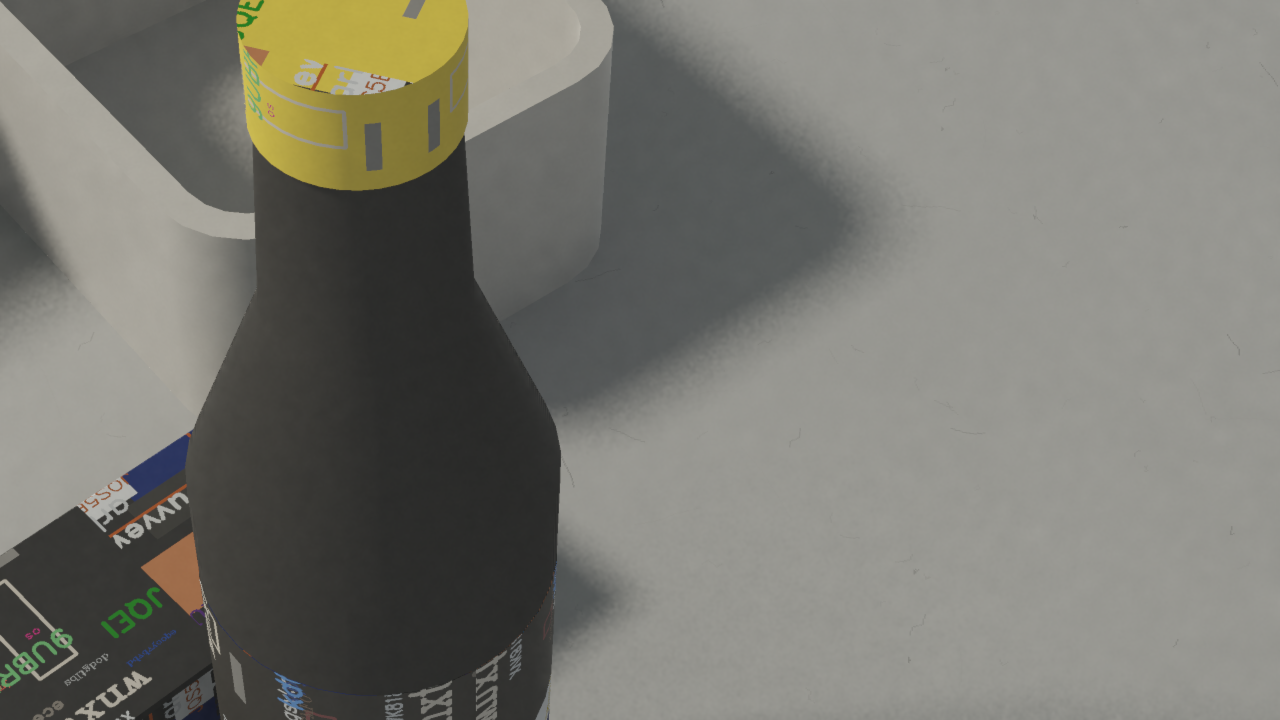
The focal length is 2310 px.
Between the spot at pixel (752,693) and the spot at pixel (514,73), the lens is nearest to the spot at pixel (752,693).
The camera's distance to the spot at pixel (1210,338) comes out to 0.585 meters.
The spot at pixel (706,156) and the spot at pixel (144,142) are 0.148 meters apart.
